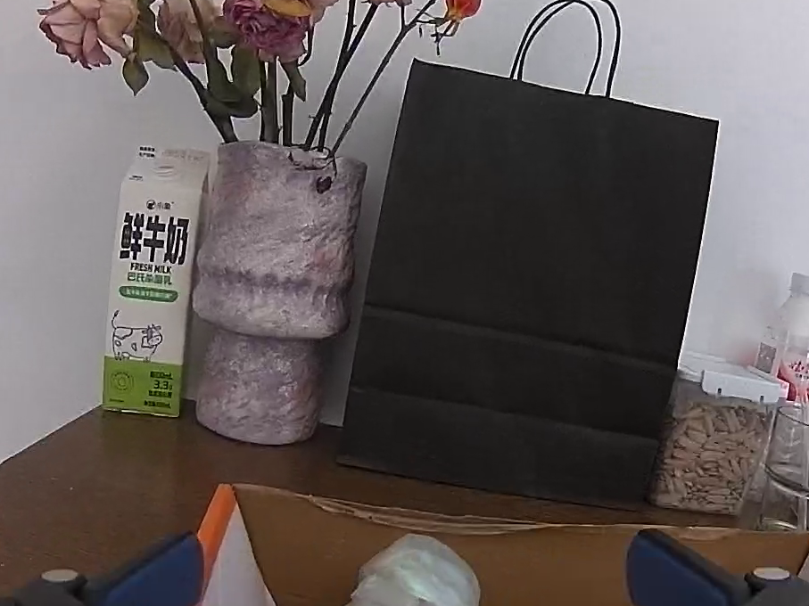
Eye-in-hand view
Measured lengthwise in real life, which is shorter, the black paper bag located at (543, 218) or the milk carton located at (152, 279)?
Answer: milk carton
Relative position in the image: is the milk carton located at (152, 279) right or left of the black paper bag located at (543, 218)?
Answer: left
